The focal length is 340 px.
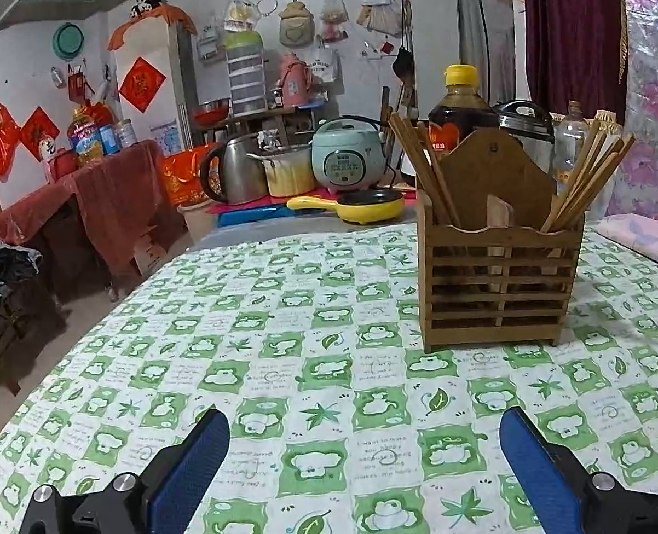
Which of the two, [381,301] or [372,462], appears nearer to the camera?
[372,462]

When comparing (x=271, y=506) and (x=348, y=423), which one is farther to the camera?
(x=348, y=423)

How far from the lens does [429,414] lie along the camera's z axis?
223 mm

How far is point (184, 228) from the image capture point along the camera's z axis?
7.439ft

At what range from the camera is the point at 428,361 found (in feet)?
0.920

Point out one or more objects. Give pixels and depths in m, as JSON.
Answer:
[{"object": "wooden utensil holder", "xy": [498, 279], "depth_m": 0.258}, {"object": "desk", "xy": [310, 361], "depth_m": 0.300}]

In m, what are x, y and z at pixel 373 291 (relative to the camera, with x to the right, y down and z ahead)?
(0.055, 0.030, 0.411)

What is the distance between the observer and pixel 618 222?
0.480 m

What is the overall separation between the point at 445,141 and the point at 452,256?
123mm

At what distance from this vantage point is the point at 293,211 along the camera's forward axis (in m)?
0.873

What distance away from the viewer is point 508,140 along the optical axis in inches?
10.60

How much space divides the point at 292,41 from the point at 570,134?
2084 mm

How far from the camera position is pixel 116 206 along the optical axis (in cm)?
154.6

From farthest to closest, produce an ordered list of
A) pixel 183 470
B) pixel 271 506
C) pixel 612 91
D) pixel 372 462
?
pixel 612 91 > pixel 372 462 > pixel 271 506 > pixel 183 470

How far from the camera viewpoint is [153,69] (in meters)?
1.877

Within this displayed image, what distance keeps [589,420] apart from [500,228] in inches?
6.72

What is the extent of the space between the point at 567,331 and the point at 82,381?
544mm

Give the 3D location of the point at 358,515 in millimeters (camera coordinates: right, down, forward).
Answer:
(14, 143, 156)
